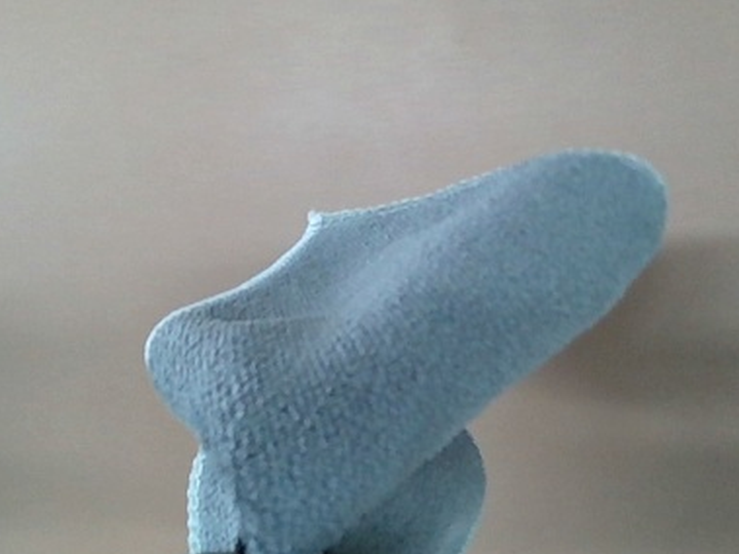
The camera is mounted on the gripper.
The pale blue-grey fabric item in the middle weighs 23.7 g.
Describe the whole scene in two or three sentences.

A pale blue-grey fabric item that looks like a low-cut sock fills the middle of the view, with its tip pointing to the upper right. More of the same kind of fabric shows beneath it at the bottom edge. The background is a plain, beige-brown surface with a soft shadow on the right.

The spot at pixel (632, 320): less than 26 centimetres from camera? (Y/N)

N.

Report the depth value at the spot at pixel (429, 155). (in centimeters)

41.8

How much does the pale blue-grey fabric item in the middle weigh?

It weighs 23.7 g.

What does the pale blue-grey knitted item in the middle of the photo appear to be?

A low-cut sock

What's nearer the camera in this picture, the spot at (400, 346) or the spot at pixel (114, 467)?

spot at (400, 346)

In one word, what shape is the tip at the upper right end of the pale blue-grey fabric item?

Rounded

